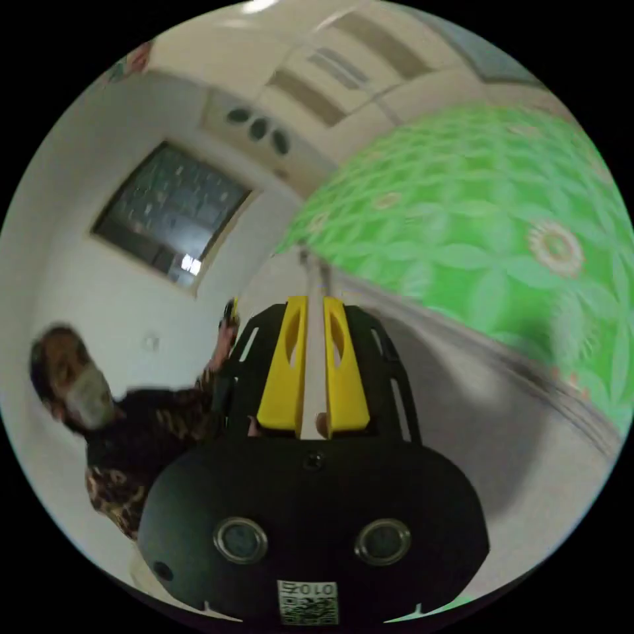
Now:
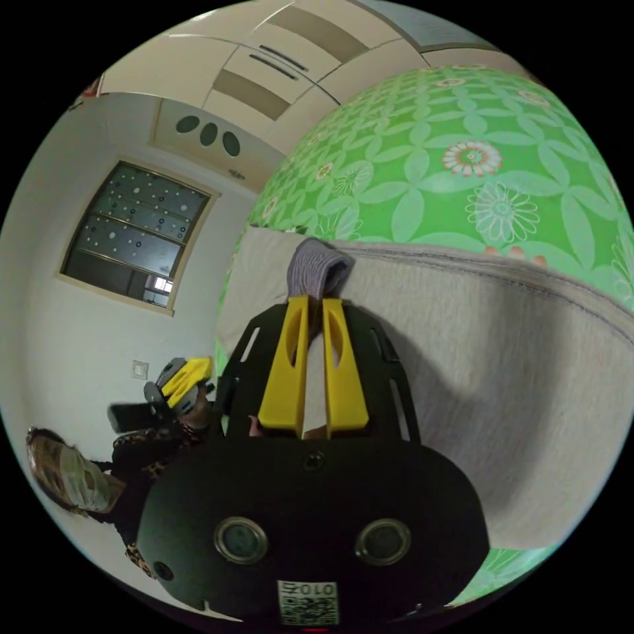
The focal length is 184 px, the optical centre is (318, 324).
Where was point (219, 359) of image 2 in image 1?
hidden
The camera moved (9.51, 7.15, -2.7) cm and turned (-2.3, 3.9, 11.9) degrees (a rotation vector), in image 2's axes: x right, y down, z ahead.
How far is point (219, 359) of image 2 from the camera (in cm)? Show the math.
Match in image 1: hidden, so can't triangulate
Depth ≈ 44.5 cm
